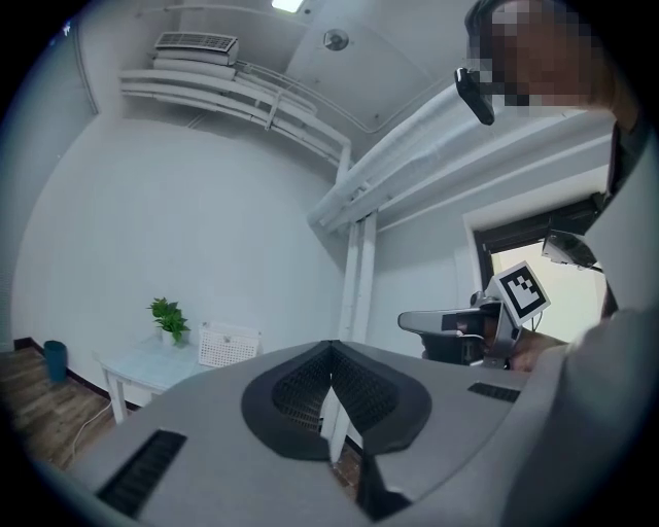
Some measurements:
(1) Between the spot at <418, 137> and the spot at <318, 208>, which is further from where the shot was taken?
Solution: The spot at <318, 208> is farther.
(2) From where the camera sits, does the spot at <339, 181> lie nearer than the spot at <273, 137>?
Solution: yes
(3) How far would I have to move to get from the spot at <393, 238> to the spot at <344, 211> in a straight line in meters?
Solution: I'd say 0.47 m.
